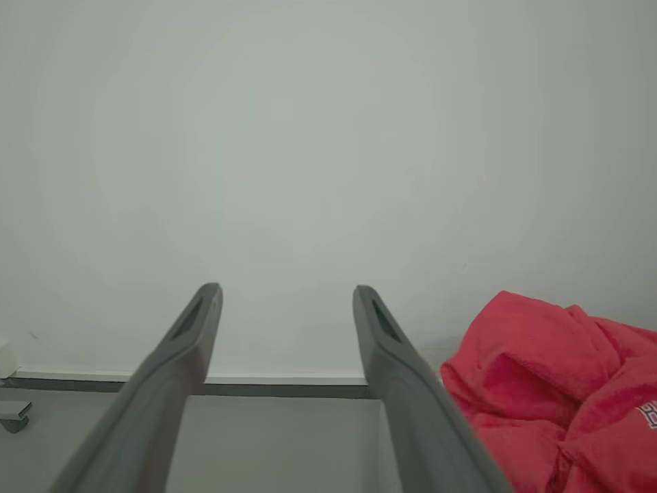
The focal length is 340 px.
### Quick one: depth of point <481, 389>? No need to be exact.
Looks like 12 in.

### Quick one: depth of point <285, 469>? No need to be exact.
Looks like 24 in.

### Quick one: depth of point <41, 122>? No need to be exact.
Looks like 23 in.

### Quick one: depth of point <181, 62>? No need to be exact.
Looks like 22 in.

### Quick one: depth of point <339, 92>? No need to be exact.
Looks like 22 in.

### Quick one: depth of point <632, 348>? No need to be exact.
Looks like 10 in.

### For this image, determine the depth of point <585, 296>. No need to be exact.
Roughly 26 in from the viewpoint.

